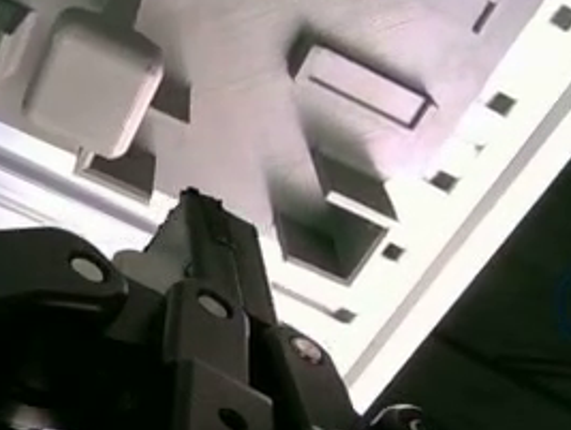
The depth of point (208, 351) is 11 centimeters.
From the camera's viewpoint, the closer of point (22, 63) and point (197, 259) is point (197, 259).
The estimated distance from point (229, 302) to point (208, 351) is 2 centimeters.
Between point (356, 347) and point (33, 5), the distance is 22 centimeters.
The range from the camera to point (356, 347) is 43 centimeters.
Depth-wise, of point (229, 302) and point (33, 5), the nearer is point (229, 302).
